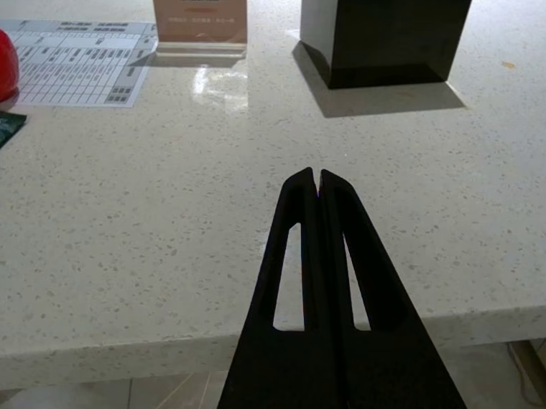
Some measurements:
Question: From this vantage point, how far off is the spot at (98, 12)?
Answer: 639 millimeters

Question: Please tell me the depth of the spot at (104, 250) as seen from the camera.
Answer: 316 millimeters

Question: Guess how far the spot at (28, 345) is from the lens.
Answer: 262 millimeters

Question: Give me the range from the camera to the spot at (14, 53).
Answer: 444 millimeters

